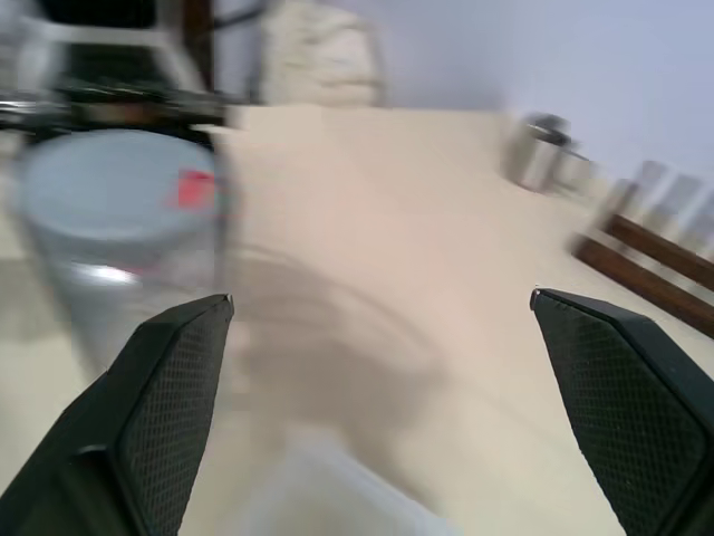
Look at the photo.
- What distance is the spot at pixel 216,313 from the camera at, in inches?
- Approximately 3.7 in.
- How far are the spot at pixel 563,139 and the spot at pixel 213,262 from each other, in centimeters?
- Approximately 58.9 cm.
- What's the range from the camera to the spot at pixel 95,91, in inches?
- Approximately 5.6 in.
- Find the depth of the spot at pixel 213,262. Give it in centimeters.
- Approximately 12.4 cm.
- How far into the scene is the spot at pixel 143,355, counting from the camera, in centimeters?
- Approximately 6.9 cm.
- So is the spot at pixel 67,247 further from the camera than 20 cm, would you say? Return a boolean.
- False
